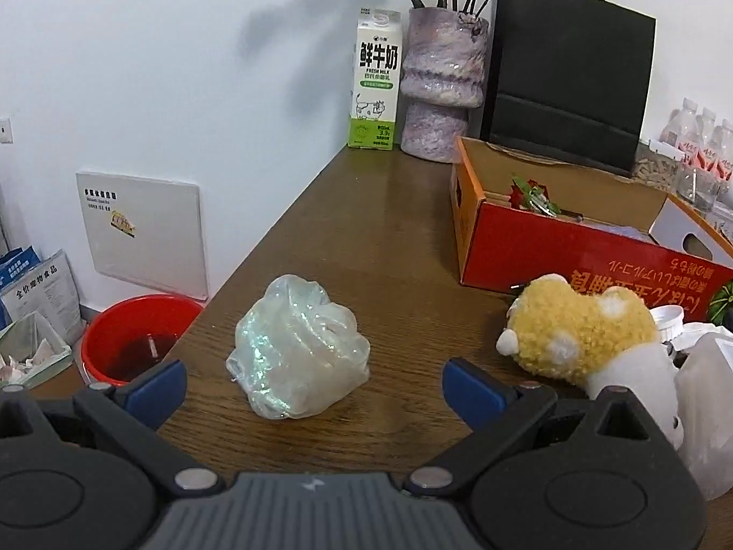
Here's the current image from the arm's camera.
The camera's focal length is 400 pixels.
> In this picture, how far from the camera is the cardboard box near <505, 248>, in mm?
It's roughly 275 mm from the lens.
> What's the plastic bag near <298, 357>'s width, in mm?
My estimate is 62 mm.
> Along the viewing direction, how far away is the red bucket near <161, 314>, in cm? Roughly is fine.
I'd say 100 cm.
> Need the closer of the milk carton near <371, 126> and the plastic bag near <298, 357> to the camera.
Pretty sure it's the plastic bag.
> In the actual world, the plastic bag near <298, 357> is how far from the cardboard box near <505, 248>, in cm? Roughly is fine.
Roughly 19 cm in a straight line.
